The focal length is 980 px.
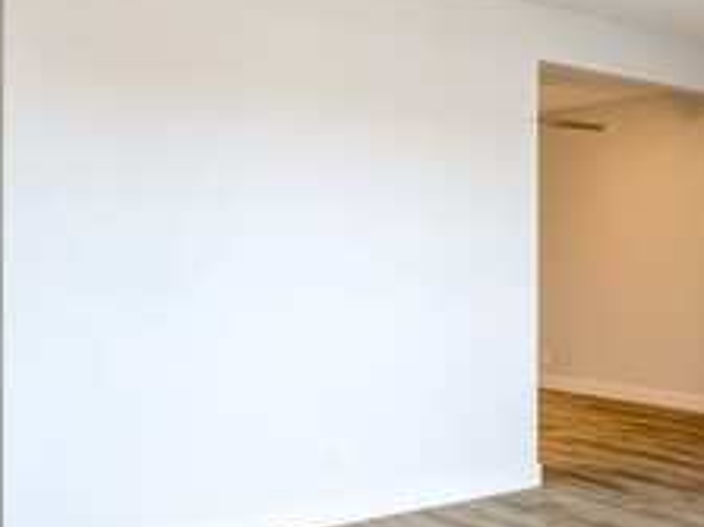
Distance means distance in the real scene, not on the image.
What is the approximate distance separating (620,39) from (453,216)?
63.2 inches

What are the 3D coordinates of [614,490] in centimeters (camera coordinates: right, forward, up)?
(144, 518, -124)

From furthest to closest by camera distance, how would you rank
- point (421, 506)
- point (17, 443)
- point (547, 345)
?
point (547, 345) > point (421, 506) > point (17, 443)

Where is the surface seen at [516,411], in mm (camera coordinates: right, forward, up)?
(919, 5315, -812)

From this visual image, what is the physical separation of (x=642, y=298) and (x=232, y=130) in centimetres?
485

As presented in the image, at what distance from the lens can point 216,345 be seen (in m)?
4.41

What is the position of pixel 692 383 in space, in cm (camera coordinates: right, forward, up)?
(281, 769, -99)

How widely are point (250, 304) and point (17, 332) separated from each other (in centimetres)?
94

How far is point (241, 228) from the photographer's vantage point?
4.47m

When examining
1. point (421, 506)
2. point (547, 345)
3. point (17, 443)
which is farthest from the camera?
point (547, 345)

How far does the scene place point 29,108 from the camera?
4.01m

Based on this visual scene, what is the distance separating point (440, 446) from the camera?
16.6 ft

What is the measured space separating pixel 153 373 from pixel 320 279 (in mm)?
861

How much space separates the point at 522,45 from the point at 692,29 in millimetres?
1270

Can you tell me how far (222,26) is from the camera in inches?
172

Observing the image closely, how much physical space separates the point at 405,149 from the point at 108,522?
6.95 ft

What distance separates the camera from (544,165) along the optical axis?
9172 millimetres

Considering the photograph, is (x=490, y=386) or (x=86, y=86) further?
(x=490, y=386)

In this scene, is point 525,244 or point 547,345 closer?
point 525,244

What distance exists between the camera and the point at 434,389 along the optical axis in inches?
198

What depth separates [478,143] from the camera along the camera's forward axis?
5.12 metres

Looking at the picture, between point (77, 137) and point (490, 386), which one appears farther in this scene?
point (490, 386)

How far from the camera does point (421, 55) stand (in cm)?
491
